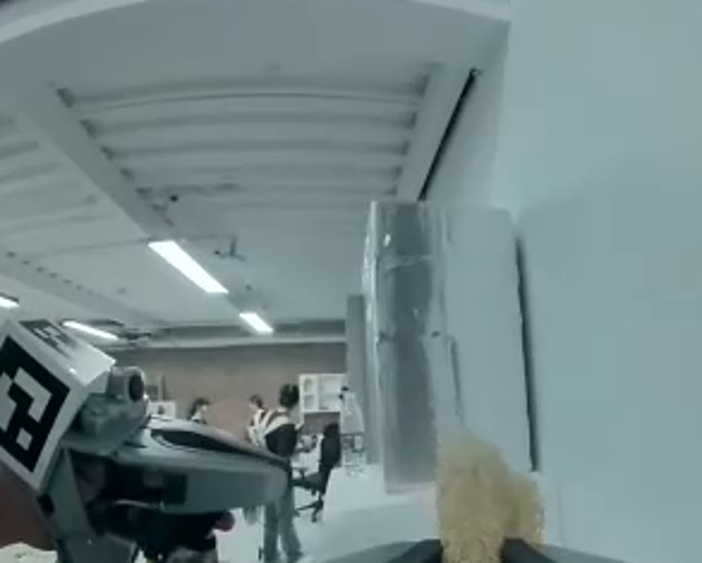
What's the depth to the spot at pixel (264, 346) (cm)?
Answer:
592.7 centimeters.
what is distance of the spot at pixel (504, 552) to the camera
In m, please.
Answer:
0.075 meters.
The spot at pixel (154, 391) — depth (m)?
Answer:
5.778 meters.
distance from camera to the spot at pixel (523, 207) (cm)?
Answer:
88.3 centimeters.
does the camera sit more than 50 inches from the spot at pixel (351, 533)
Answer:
No.
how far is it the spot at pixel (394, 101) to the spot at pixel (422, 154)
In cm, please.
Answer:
31.0 centimeters.
